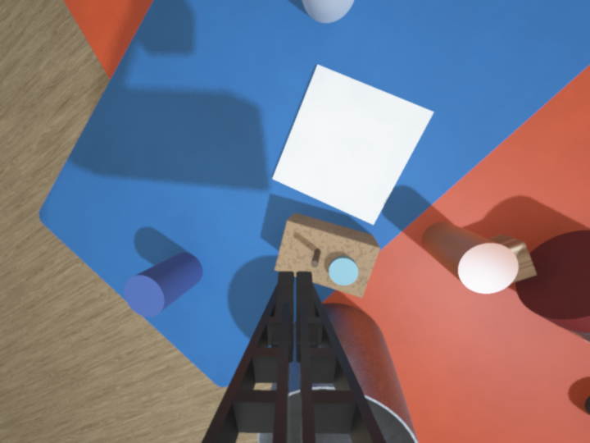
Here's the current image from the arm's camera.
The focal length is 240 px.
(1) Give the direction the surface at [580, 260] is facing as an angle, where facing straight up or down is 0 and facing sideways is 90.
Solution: ~90 deg
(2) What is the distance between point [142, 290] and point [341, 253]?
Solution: ~15.5 cm
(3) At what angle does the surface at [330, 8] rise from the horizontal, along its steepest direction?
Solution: ~85 deg
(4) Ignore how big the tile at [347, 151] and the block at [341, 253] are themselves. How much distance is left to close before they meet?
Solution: ~0.9 cm
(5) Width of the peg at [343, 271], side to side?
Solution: ~2.0 cm
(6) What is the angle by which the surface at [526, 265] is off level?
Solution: ~0 deg
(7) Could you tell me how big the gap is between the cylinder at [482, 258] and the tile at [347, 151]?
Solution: ~4.0 cm
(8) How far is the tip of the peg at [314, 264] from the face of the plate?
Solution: ~2.5 cm
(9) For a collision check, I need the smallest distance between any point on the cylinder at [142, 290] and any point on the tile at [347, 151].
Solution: ~11.0 cm
